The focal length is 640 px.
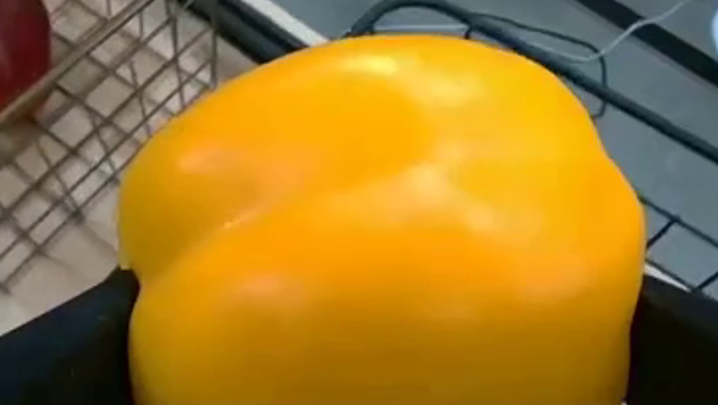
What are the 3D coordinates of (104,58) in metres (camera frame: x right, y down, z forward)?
(-0.153, -0.086, 0.381)

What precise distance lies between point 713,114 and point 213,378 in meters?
1.61

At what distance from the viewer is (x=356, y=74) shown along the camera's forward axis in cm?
9.4

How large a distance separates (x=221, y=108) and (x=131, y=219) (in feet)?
0.07

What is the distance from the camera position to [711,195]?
132.7cm

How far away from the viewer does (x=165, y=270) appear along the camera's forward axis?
92 millimetres

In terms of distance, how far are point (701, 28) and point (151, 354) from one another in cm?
174.1

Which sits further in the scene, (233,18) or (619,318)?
(233,18)

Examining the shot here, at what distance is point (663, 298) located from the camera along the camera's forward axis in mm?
95

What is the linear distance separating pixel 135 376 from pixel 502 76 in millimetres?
70

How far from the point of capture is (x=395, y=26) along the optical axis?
1.47 meters

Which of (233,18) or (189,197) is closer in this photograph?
(189,197)

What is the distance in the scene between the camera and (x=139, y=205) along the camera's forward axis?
0.323ft

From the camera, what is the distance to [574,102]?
0.346 feet

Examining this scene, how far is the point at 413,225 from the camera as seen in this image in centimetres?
8.3

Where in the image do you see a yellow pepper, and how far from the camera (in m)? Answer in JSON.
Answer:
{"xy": [385, 269], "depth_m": 0.082}

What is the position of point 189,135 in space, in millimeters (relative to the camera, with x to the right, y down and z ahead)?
(-26, -10, 97)

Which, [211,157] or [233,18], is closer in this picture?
[211,157]
